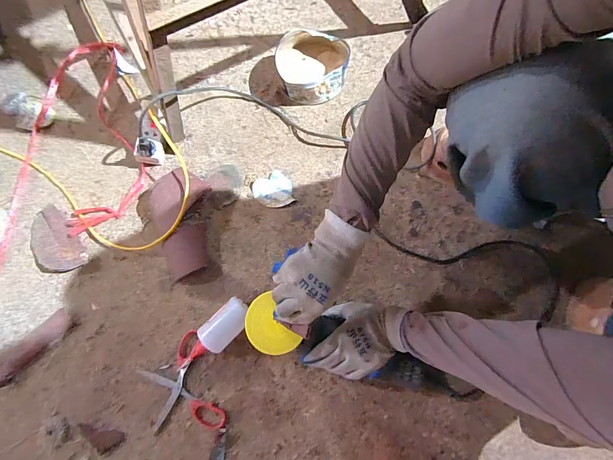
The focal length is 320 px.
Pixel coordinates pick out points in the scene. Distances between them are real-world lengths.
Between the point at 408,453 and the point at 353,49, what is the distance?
2.613ft

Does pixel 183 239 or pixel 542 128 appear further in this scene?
pixel 183 239

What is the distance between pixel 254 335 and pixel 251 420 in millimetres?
188

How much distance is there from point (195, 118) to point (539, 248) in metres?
0.727

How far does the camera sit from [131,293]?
59.8 cm

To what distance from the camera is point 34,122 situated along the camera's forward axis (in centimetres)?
69.8

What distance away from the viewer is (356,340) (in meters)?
0.479

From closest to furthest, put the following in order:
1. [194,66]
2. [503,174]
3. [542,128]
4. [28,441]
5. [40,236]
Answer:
[542,128]
[503,174]
[28,441]
[40,236]
[194,66]

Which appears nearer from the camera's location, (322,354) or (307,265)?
(307,265)

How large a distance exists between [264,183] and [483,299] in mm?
460

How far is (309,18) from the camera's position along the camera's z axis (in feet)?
2.480

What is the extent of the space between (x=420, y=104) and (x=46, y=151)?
766 mm

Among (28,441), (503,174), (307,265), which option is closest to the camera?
(503,174)

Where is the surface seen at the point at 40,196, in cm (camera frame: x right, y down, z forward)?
(-55.1, -7.0, 65.9)

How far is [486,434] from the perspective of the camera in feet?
1.674

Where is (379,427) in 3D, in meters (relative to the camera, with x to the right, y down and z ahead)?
(0.119, 0.324, 0.525)

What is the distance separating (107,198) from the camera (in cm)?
64.9

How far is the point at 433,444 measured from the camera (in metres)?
0.515

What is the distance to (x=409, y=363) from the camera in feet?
1.614

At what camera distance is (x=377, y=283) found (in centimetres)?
58.4

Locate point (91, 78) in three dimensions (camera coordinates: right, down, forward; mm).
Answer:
(-498, -350, 737)

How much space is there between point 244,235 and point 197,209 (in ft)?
0.353
